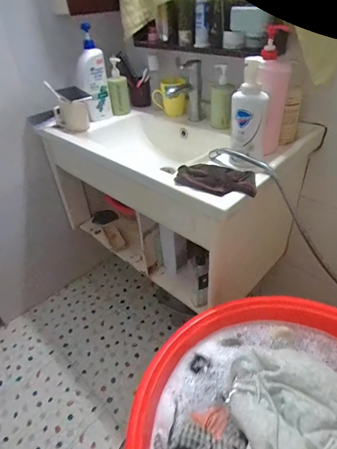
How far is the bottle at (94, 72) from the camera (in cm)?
100.2
